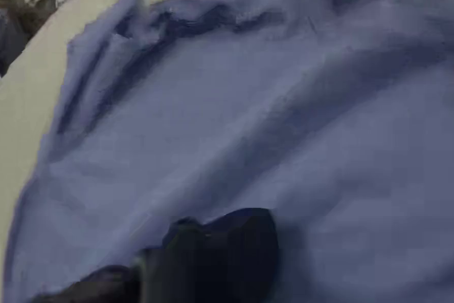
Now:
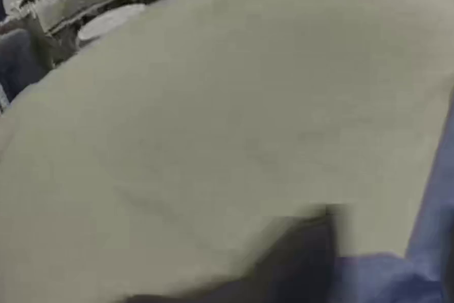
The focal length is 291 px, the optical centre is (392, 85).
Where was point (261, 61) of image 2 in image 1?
hidden
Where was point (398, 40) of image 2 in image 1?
out of view
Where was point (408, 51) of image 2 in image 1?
out of view
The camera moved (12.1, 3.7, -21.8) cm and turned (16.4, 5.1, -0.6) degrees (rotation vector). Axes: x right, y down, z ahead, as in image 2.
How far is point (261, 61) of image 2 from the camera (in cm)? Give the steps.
In image 1: hidden, so can't triangulate
Depth by eye ≈ 43.0 cm
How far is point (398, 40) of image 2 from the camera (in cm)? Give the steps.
In image 1: out of view, so can't triangulate
Depth by eye ≈ 51.2 cm
